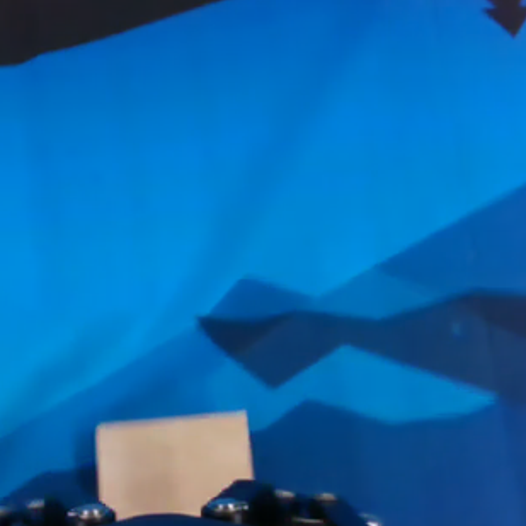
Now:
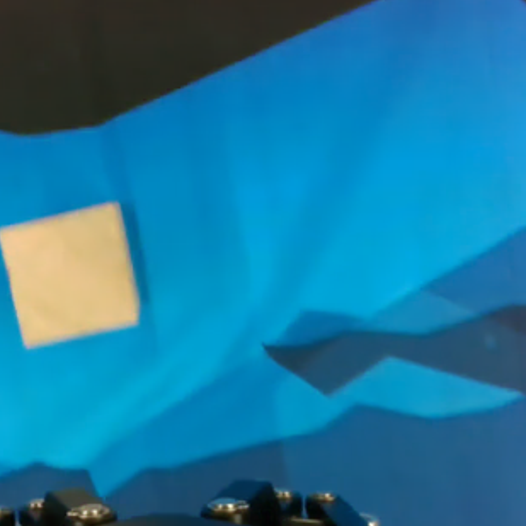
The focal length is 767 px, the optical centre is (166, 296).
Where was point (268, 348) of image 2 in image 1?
[203, 322]
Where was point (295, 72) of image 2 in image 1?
[235, 31]
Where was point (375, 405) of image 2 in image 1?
[327, 402]
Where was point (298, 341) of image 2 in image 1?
[239, 317]
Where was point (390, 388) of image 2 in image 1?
[344, 382]
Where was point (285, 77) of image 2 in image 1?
[224, 35]
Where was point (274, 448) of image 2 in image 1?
hidden
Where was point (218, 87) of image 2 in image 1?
[153, 39]
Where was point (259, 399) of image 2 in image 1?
[189, 387]
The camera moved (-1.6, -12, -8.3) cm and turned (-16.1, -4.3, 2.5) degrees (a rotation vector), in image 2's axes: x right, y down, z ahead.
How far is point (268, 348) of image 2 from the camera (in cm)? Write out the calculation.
Match in image 1: (203, 322)
Lens distortion: small
Corrected for the turn = (203, 322) rotated by (16.1, 4.3, -2.5) degrees = (260, 99)
Shift in y = 99 − 348 = -249 px
Pixels from centre = 99 − 296 = -197 px
Depth = (focal length × move down − pixels from centre × move ahead) ÷ shift = (767 × (-12) − (-197) × (-8.3)) ÷ (-249) = (-9204 − 1635.1) ÷ (-249) = -10839.1 ÷ (-249) = 43.5 cm
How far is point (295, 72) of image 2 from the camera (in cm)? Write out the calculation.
Match in image 1: (235, 31)
Lens distortion: small
Corrected for the turn = (235, 31) rotated by (16.1, 4.3, -2.5) degrees = (291, -254)
Shift in y = -254 − 72 = -326 px
Pixels from centre = -254 − 296 = -550 px
Depth = (focal length × move down − pixels from centre × move ahead) ÷ shift = (767 × (-12) − (-550) × (-8.3)) ÷ (-326) = (-9204 − 4565) ÷ (-326) = -13769 ÷ (-326) = 42.2 cm
